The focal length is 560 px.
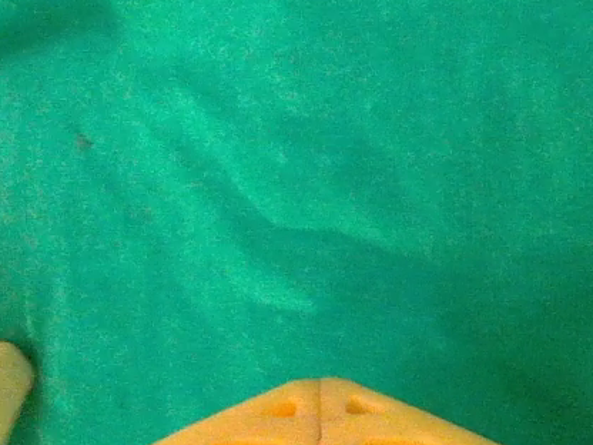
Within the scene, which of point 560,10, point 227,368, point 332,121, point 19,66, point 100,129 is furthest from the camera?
point 19,66

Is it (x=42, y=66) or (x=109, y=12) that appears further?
(x=42, y=66)

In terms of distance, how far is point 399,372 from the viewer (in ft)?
0.385

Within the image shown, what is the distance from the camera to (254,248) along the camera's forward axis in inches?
5.43

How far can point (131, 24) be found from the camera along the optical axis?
0.158 m

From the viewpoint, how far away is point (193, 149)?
14.9 cm

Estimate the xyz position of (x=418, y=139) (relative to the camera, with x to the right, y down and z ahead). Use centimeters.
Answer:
(2.4, -1.7, 10.9)

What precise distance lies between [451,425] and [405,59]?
69 mm

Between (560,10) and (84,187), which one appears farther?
(84,187)

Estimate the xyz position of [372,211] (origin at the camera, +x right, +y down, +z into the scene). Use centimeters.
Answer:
(1.6, -0.2, 11.7)

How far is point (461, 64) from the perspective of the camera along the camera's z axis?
0.101 metres

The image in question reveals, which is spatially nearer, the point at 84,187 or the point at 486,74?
the point at 486,74

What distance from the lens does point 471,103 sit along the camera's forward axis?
3.98 inches

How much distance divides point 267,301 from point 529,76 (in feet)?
0.257

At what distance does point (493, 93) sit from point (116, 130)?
0.375 ft

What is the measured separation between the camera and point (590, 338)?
93 mm

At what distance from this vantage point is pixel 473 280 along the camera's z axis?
0.344 ft

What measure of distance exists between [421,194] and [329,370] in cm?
4.7

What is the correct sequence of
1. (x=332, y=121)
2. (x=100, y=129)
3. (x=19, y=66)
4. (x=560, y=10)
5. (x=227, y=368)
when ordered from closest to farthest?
(x=560, y=10)
(x=332, y=121)
(x=227, y=368)
(x=100, y=129)
(x=19, y=66)

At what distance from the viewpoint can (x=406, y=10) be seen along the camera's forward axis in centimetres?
10.7

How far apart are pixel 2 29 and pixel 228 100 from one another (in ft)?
0.349

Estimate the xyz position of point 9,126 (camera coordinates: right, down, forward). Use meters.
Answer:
(-0.103, -0.035, 0.203)

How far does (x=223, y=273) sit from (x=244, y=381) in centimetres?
2.8
